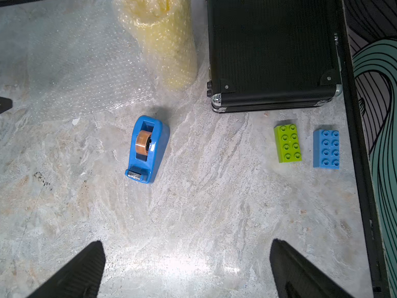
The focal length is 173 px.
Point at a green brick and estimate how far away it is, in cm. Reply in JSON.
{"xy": [287, 143], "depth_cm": 31.8}
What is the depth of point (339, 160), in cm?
30.2
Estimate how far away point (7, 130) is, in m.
0.406
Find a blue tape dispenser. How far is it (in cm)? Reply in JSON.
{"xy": [147, 149], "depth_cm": 32.0}
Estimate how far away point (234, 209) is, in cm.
33.4
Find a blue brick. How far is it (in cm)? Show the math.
Location: (326, 149)
Edges: (326, 130), (326, 168)
Span in the image = 168 - 130 = 38 px
Actual span ≈ 6.5 cm
Distance = focal length · actual span / span in the image = 173 · 6.5 / 38 = 29.6 cm
